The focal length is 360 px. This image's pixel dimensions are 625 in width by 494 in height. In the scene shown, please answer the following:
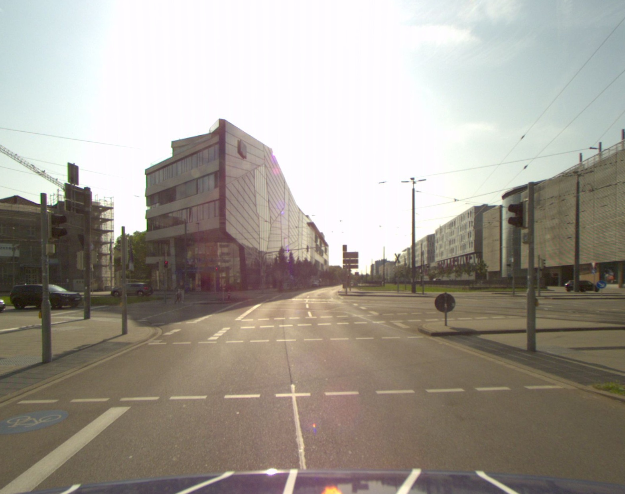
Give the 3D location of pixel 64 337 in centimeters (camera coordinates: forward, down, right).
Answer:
(1097, 290, -797)

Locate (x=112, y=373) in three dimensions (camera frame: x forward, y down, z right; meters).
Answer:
(6.77, 2.51, -4.00)

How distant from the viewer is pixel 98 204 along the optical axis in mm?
61505

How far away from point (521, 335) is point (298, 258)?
65.0m

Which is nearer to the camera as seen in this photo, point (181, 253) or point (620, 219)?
point (181, 253)

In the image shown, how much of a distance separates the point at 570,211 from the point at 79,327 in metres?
87.6

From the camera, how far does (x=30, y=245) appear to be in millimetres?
55512

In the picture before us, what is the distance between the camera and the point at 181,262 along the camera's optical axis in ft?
184

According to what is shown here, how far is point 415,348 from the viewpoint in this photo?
9.06m

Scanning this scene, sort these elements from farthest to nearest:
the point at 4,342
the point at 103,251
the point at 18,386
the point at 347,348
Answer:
the point at 103,251 > the point at 4,342 > the point at 347,348 > the point at 18,386

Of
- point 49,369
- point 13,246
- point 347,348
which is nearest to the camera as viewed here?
point 49,369

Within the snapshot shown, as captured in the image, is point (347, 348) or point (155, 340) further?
point (155, 340)

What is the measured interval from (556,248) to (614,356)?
84436 millimetres

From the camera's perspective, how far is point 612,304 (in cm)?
2368

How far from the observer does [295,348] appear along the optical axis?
29.7ft

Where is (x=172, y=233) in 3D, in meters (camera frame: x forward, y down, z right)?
(54.04, -1.93, -21.19)

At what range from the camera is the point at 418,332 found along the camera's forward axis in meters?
11.1

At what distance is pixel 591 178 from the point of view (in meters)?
73.5

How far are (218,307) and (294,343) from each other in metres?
14.3

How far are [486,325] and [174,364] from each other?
10118 millimetres

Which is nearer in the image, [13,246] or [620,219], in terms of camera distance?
[13,246]

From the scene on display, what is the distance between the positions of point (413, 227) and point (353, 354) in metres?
34.5

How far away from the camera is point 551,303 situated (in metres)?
25.2
